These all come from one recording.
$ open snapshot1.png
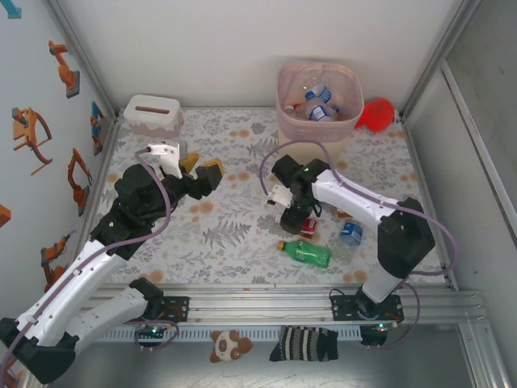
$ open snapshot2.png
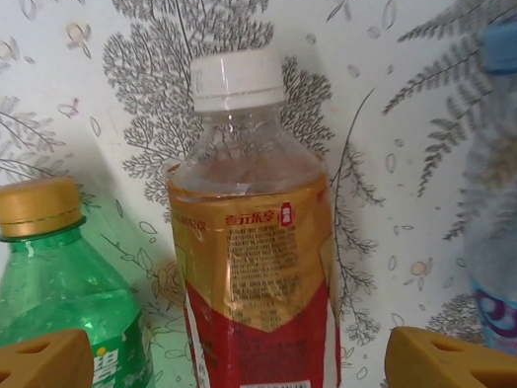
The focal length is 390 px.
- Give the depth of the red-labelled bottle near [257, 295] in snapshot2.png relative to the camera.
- It's about 123 mm away.
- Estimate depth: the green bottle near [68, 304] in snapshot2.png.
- The depth is 140 mm.
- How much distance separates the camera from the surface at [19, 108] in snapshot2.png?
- The depth is 149 mm.
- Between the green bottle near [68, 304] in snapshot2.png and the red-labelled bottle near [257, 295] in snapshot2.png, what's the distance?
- roughly 73 mm
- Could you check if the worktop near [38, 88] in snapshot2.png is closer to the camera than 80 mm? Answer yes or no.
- no
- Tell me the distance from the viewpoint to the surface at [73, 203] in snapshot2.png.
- The depth is 144 mm.
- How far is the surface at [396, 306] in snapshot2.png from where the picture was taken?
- Its depth is about 203 mm.
